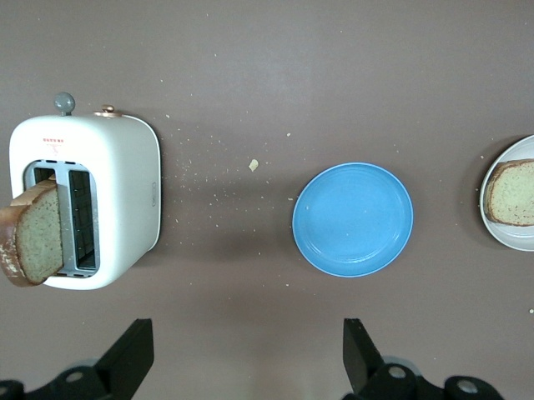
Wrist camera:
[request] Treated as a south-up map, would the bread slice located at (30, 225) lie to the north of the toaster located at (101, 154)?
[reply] Yes
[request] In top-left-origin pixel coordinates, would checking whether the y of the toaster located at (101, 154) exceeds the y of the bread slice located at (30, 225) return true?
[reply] No
